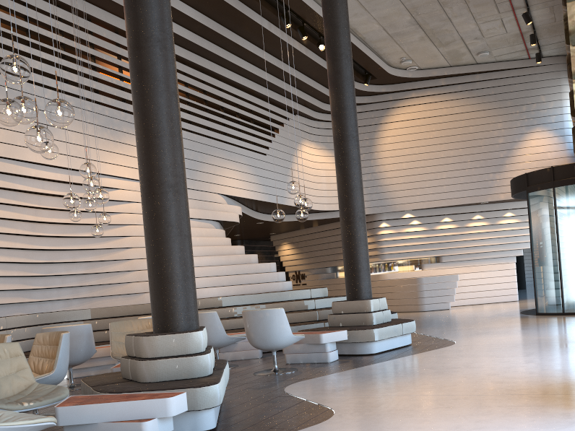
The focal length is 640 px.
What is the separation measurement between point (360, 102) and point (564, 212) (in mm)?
6899

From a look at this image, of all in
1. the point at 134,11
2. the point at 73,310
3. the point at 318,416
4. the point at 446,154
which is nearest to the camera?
the point at 318,416

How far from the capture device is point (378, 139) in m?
17.2

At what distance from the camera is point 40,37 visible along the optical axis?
30.3 feet

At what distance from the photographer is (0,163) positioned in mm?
8134

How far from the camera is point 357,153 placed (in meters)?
9.26

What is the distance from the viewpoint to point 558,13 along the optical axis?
44.7ft

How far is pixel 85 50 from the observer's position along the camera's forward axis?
32.4 ft

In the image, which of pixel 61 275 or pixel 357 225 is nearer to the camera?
pixel 357 225

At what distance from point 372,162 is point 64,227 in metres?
9.64

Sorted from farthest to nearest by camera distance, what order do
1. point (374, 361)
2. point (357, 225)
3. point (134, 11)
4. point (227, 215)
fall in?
point (227, 215)
point (357, 225)
point (374, 361)
point (134, 11)

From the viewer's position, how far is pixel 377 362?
24.2ft

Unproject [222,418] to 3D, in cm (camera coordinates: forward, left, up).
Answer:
(493, 52, -161)

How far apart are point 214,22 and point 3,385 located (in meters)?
8.54

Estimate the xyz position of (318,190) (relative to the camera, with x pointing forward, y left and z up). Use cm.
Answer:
(1681, -81, 63)

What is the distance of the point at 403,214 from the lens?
56.0 ft

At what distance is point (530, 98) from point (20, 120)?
14.7 metres

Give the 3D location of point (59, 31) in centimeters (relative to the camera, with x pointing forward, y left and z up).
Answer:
(955, 322, 258)

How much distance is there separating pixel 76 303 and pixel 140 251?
1.25 m

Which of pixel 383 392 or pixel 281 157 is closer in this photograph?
pixel 383 392

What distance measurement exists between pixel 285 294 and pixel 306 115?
691 centimetres

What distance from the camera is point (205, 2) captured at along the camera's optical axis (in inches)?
436

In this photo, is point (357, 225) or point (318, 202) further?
point (318, 202)
